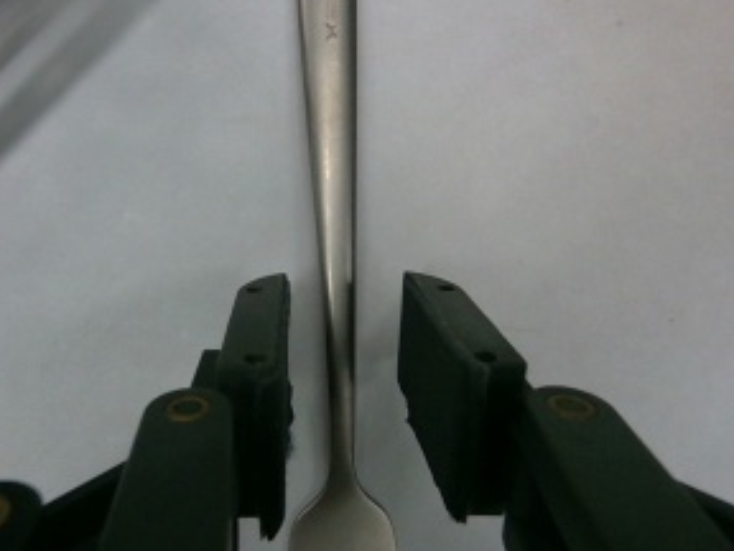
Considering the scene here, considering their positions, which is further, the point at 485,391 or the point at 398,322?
the point at 398,322

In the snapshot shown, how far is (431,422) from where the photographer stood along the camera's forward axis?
0.085 m

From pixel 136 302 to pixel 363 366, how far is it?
4.9cm

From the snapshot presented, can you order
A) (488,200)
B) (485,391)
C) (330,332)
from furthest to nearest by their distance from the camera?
(488,200) > (330,332) > (485,391)

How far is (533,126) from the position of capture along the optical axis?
0.409ft

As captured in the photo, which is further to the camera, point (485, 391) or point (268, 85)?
point (268, 85)

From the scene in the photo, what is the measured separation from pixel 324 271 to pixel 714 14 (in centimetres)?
10.4

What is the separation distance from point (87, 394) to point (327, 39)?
0.087m

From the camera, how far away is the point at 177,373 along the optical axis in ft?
0.365

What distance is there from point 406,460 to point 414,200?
0.054 metres

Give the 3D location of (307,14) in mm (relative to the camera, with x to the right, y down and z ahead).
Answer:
(-12, -53, 111)

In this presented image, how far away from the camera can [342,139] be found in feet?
0.374

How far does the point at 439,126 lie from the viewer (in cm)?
12.1

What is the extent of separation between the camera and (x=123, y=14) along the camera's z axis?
111 mm

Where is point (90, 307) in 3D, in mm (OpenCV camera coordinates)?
(-57, 7, 108)

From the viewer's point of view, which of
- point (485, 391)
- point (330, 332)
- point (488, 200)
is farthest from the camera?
point (488, 200)

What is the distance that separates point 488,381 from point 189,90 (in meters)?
0.085

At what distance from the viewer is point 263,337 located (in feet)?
0.248

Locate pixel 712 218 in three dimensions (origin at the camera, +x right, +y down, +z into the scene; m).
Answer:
(0.075, -0.013, 0.131)

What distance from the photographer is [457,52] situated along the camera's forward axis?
0.123 metres

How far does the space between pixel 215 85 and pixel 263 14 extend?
1.8 cm

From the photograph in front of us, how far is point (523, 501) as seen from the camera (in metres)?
0.072
